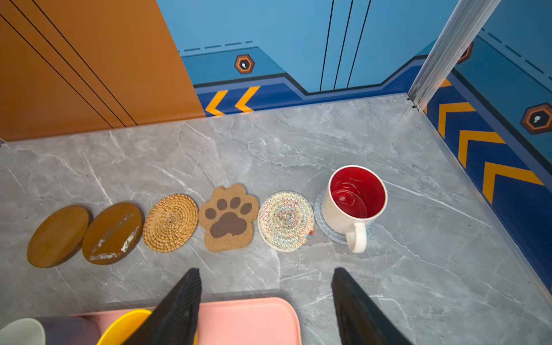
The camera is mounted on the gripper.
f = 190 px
Input: Tell me how wide the white woven round at [286, 216] is. In inches, please.
Output: 4.0 inches
Input: Give the 3D distance separating the white woven round at [286, 216] and the mug at [355, 195]. In inches, please.
Output: 5.2 inches
